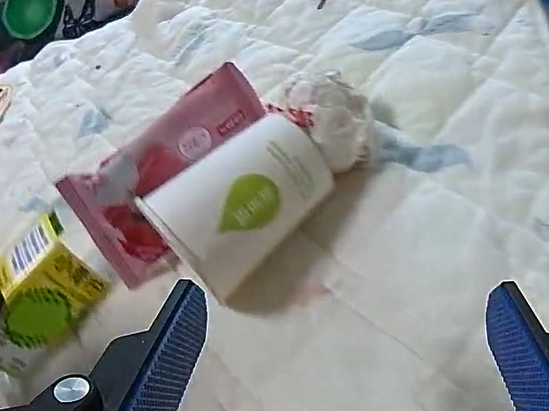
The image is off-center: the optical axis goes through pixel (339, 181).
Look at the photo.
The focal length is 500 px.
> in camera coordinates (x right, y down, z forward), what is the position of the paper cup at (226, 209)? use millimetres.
(-53, 22, 216)
